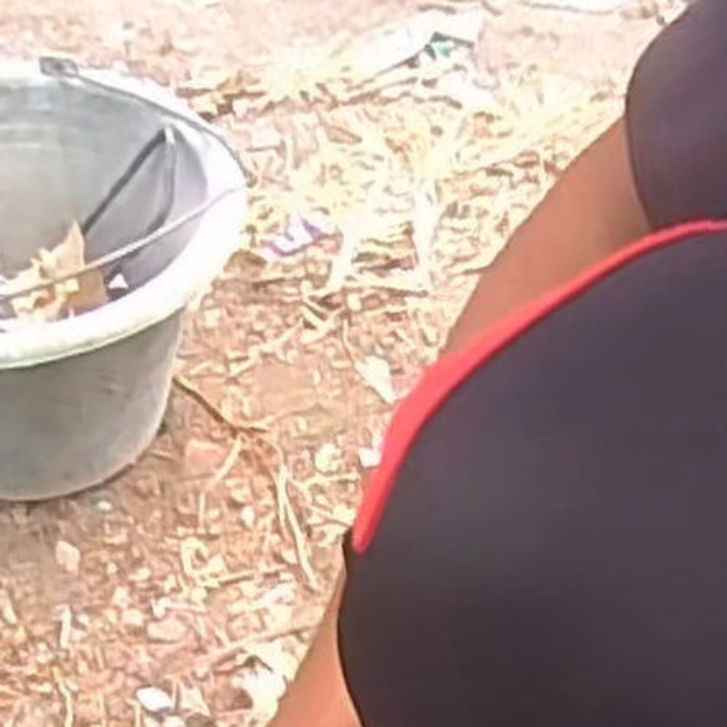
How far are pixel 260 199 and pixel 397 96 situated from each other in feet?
0.540

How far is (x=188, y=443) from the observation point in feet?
2.408

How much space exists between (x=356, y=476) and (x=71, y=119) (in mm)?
260

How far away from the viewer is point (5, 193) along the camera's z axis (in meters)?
0.738

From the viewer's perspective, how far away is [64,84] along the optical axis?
712 mm

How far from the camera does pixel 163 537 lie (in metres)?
0.691

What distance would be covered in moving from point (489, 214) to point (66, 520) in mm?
365

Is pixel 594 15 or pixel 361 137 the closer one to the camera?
pixel 361 137

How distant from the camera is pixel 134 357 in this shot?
24.06 inches

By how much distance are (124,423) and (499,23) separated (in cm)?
53.4

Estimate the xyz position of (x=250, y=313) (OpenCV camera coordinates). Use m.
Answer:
(-0.073, -0.031, 0.807)

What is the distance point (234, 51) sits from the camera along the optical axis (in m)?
0.980

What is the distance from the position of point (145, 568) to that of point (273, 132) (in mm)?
375

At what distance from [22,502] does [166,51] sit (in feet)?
1.383

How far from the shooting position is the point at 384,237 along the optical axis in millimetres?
856

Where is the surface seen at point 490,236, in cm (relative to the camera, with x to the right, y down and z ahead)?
(8.5, -8.4, 86.8)

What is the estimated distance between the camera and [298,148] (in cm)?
91.5

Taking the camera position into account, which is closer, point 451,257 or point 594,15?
point 451,257

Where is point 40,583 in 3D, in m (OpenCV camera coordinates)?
(-0.179, 0.120, 0.668)

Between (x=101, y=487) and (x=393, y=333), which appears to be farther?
(x=393, y=333)

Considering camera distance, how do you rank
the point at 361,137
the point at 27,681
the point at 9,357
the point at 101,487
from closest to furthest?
the point at 9,357
the point at 27,681
the point at 101,487
the point at 361,137

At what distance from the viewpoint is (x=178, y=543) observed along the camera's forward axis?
2.258ft

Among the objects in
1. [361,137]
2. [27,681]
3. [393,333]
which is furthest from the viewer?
[361,137]
